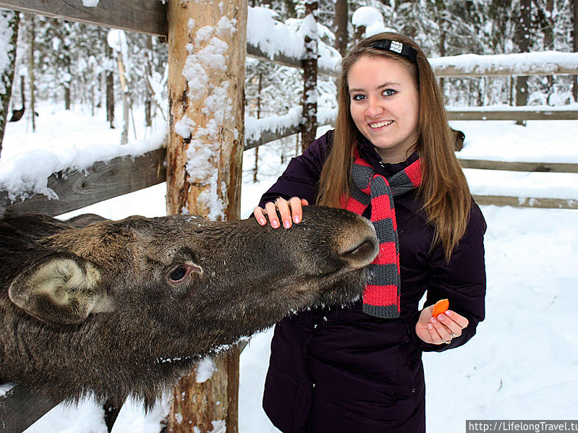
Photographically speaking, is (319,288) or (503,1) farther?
(503,1)

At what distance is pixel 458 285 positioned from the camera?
2136 mm

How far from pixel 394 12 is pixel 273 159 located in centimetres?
828

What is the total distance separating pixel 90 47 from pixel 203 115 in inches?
1370

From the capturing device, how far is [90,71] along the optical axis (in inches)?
1678

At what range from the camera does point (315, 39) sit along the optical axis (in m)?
5.44

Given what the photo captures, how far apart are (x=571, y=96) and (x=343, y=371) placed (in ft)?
94.6

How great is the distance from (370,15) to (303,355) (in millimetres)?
7244

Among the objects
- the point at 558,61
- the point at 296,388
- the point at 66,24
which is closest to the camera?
the point at 296,388

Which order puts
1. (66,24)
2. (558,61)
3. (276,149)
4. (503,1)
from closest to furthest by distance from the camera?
(558,61) → (276,149) → (503,1) → (66,24)

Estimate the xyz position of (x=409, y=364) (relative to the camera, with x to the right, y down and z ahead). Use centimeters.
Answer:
(64, 78, 230)

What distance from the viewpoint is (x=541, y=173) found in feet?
35.3

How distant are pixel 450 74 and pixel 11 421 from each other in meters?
6.94

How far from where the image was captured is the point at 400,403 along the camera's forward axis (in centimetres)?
221

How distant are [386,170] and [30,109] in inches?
1552

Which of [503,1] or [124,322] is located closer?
[124,322]

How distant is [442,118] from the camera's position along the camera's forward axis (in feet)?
7.43

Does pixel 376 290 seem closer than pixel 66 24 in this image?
Yes

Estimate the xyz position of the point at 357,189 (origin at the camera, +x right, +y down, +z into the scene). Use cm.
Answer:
(38, -15, 243)

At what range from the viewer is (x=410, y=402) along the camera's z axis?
2244 mm

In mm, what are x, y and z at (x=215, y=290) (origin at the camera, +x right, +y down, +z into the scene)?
(-326, 333, 1973)

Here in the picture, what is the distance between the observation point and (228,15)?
8.30ft

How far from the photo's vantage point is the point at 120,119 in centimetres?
3836
